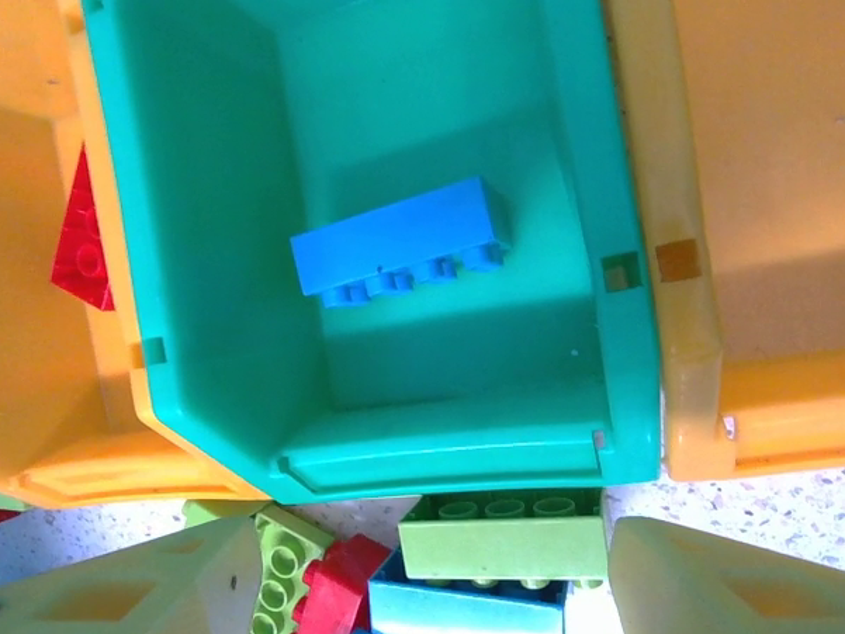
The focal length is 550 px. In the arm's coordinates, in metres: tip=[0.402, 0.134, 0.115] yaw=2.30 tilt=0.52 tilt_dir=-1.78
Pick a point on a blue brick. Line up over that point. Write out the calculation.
Blue brick: at (353, 260)
Spot straight below the gripper: (502, 457)
Offset right in the image ~ -0.046 m
Offset up in the image ~ 0.056 m
Image right, in the arm's axes = (cos(yaw), sin(yaw)) = (cos(2.30), sin(2.30)) = (-0.666, 0.746)
Image up, in the arm's axes = (-sin(yaw), cos(yaw)) = (-0.746, -0.666)
Move = offset right * image right + offset up * image up = -0.046 * (-0.666, 0.746) + 0.056 * (-0.746, -0.666) = (-0.011, -0.072) m
Target = tip + move = (0.402, 0.134) + (-0.011, -0.072) = (0.391, 0.062) m
Length of the move = sqrt((-0.011)**2 + (-0.072)**2) = 0.073 m
Already lined up (within 0.02 m)? 0.073 >= 0.02, so no
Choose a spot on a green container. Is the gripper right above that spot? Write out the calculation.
Green container: at (269, 120)
Spot straight below the gripper: (502, 457)
Offset right in the image ~ -0.085 m
Offset up in the image ~ 0.107 m
Image right, in the arm's axes = (cos(yaw), sin(yaw)) = (cos(2.30), sin(2.30)) = (-0.666, 0.746)
Image up, in the arm's axes = (-sin(yaw), cos(yaw)) = (-0.746, -0.666)
Move = offset right * image right + offset up * image up = -0.085 * (-0.666, 0.746) + 0.107 * (-0.746, -0.666) = (-0.023, -0.135) m
Target = tip + move = (0.402, 0.134) + (-0.023, -0.135) = (0.379, -0.001) m
Length of the move = sqrt((-0.023)**2 + (-0.135)**2) = 0.137 m
Lined up (within 0.02 m)? 0.137 >= 0.02, so no
